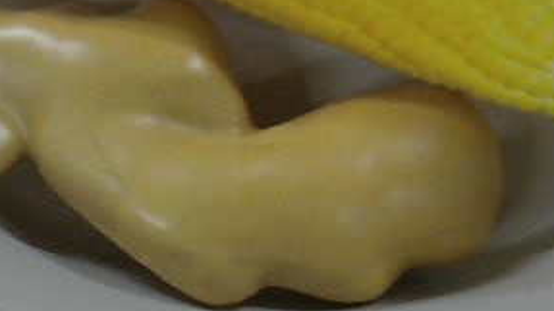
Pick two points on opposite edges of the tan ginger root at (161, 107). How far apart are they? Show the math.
Real size: about 4.7 cm
Endpoints: (115, 241), (196, 7)
Apparent size = sqrt((196 - 115)^2 + (241 - 7)^2) = 248 px
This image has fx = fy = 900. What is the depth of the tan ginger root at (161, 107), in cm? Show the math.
Distance = focal length * real size / apparent size = 900 * 4.7 / 248 = 17.1 cm
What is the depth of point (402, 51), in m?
0.161
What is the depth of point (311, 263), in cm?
16.1
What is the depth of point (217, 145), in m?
0.162
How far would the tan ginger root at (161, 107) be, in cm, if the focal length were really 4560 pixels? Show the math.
Distance = focal length * real size / apparent size = 4560 * 4.7 / 248 = 86.4 cm
